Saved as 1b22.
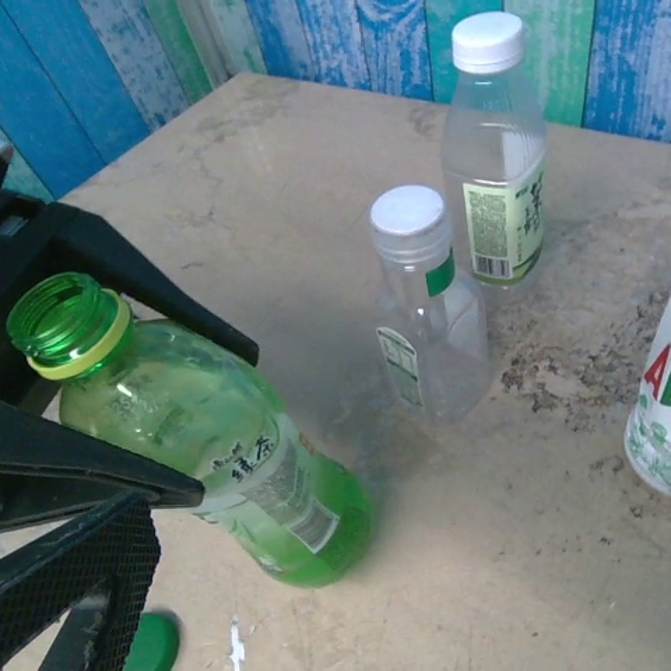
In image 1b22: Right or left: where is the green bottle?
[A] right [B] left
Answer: B
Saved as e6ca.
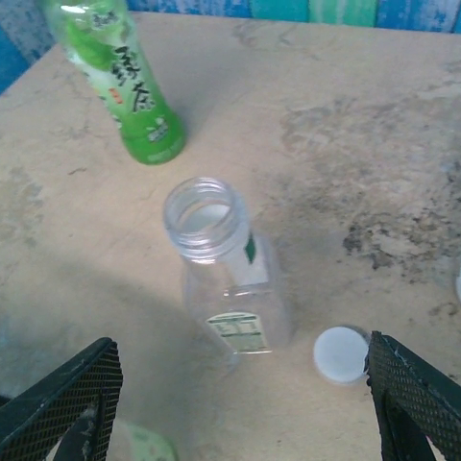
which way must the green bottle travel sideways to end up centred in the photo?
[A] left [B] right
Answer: B
